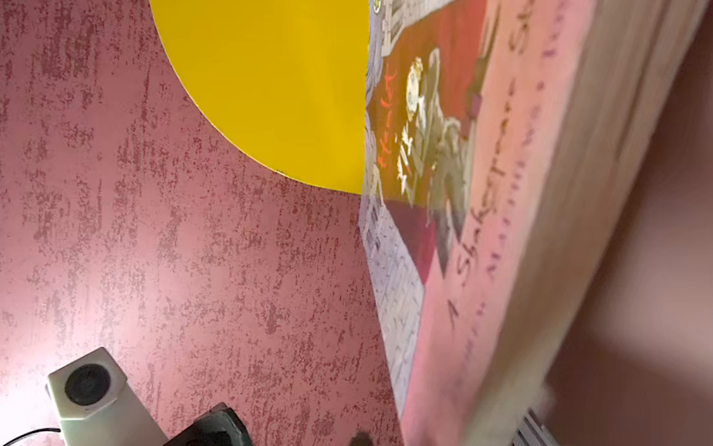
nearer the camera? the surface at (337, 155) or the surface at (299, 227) surface at (337, 155)
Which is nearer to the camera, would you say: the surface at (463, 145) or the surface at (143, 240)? surface at (463, 145)
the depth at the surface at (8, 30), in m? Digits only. 0.525
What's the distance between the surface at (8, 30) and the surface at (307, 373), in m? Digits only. 0.533
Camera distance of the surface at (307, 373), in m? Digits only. 0.677
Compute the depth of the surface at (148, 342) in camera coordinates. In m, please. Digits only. 0.633
